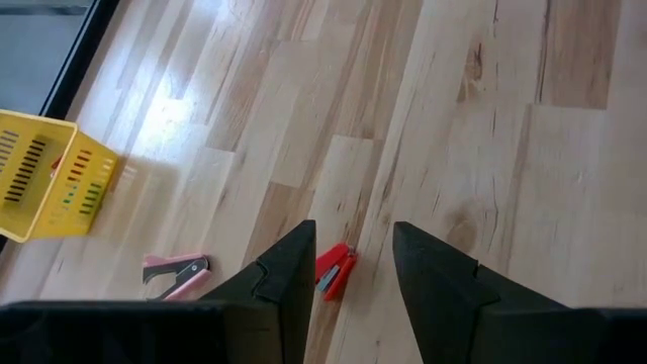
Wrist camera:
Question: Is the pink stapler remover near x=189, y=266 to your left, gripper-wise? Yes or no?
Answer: Yes.

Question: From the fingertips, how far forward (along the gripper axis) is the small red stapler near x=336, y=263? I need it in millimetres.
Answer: 96 mm forward.

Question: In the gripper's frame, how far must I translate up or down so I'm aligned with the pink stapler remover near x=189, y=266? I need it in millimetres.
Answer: Move 98 mm down.

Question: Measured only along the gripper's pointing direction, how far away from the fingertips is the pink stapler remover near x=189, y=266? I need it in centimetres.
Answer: About 13.1 cm, forward only.

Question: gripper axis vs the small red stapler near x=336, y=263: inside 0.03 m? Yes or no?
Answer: No.

